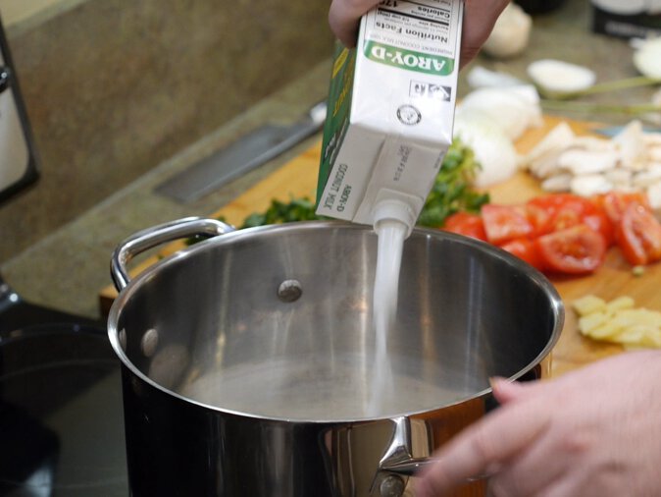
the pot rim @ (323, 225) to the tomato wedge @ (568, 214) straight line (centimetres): 31
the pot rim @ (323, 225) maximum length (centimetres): 24
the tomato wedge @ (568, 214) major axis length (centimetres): 6
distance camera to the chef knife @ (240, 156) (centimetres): 138
